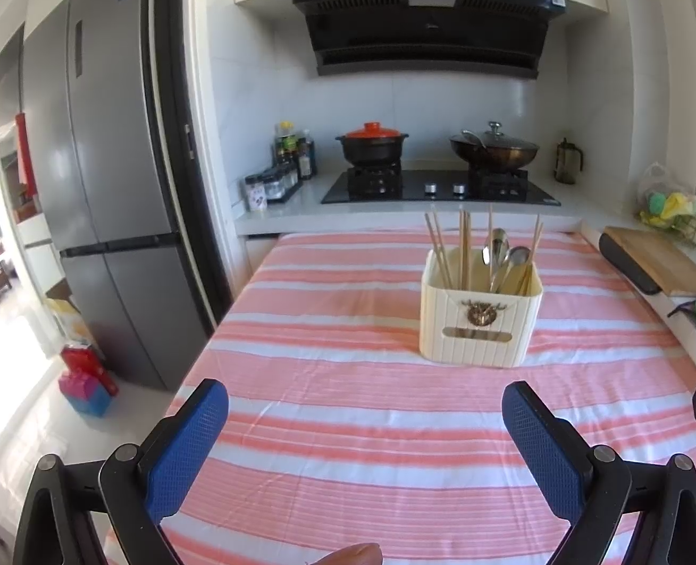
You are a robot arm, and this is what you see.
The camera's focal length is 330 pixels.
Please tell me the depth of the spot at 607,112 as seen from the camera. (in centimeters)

76.9 centimeters

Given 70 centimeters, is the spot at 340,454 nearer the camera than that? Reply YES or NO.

YES

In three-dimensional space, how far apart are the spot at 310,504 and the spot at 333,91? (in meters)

1.386 meters

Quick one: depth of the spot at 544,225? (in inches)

31.3 inches

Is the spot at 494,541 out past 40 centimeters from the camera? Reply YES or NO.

NO

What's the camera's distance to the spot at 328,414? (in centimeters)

39.3 centimeters

